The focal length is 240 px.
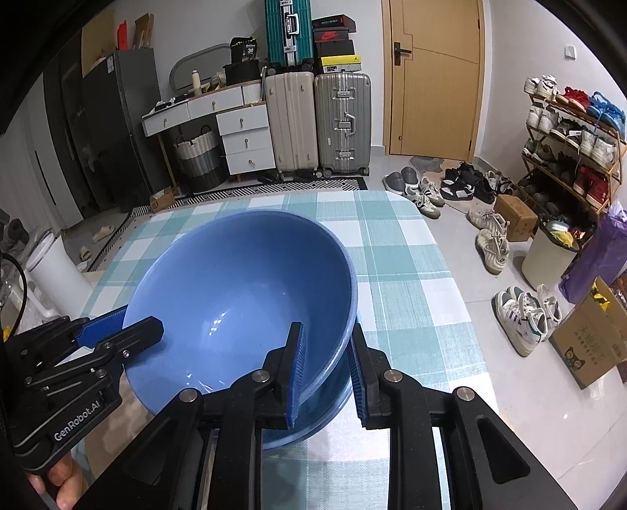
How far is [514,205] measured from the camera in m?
0.979

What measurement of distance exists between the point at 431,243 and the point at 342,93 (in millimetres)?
1255

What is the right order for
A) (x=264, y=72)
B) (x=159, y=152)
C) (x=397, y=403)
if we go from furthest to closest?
(x=159, y=152) → (x=264, y=72) → (x=397, y=403)

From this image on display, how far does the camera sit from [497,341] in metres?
0.661

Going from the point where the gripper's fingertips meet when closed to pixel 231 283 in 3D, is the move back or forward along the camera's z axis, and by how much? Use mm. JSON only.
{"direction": "forward", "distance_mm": 72}

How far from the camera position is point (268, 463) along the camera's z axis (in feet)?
0.540

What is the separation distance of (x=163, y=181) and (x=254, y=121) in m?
0.932

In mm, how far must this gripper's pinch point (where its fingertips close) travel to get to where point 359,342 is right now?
35

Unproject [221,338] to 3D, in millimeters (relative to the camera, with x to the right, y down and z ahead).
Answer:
(-90, 58, 188)

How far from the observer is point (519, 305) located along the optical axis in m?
0.619

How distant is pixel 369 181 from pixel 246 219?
1.442 meters

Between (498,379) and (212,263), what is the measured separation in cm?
83.5

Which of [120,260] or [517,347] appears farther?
[517,347]

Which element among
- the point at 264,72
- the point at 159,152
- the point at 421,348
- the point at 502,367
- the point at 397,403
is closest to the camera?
the point at 397,403

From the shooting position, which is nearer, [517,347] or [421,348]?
[421,348]

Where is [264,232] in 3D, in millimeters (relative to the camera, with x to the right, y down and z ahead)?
(-50, -32, 191)

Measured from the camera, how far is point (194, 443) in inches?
1.91

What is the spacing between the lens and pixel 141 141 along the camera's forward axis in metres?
1.183

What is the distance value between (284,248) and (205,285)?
0.078 m

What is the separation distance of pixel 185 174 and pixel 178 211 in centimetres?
130.8

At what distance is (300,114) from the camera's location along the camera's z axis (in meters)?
1.232

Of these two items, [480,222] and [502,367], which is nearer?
[502,367]

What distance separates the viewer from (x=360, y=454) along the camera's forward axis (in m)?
0.170

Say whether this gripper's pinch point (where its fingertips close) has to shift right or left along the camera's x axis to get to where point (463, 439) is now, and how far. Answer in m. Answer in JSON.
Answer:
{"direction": "right", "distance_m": 0.037}

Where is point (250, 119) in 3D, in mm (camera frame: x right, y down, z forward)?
(-469, -945, 1232)

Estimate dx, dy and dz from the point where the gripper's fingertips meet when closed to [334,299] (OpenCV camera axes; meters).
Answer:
(0.004, -0.019, 0.020)

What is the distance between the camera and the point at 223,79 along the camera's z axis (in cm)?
109.8
